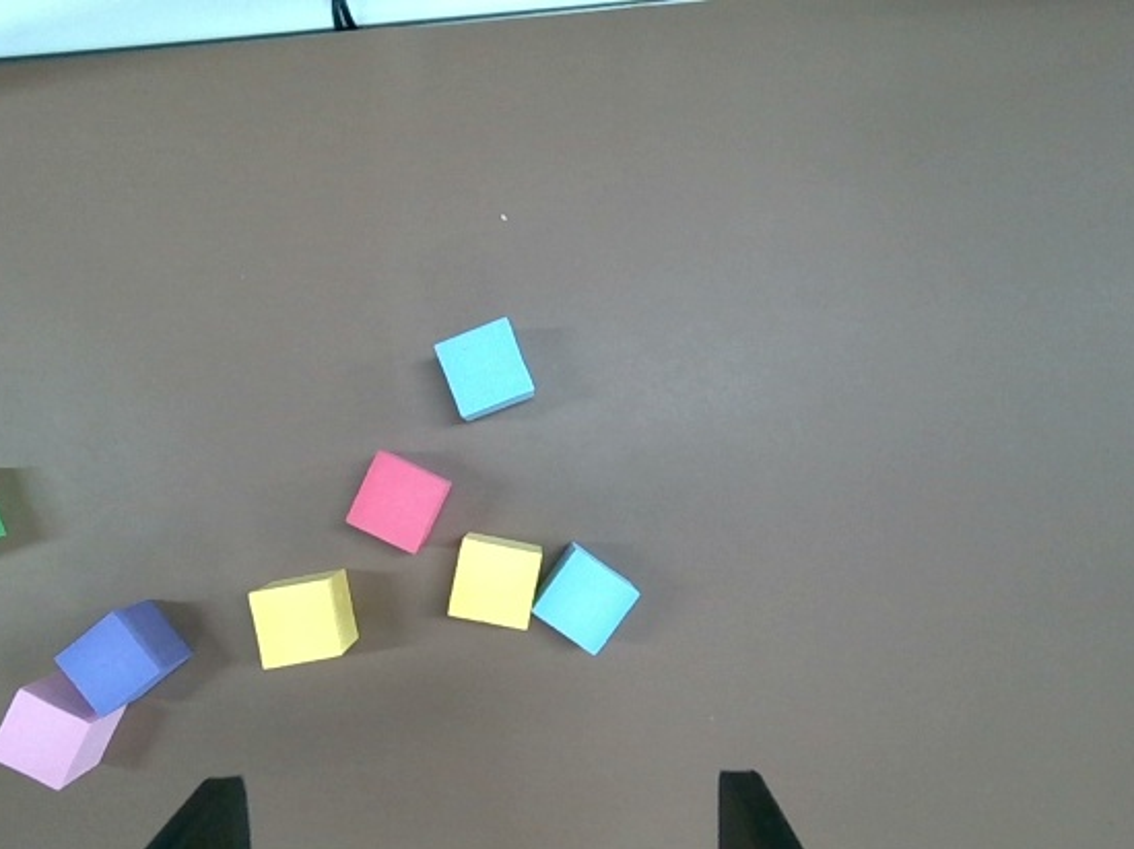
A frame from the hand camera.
Q1. To move the pink block at x=52, y=736 farther from the frame's centre, would a right or left pan of the camera help?
A1. Right

Q2. If the wrist turned the camera toward the purple block at x=126, y=654, would it be turning right or left?
A2. Left

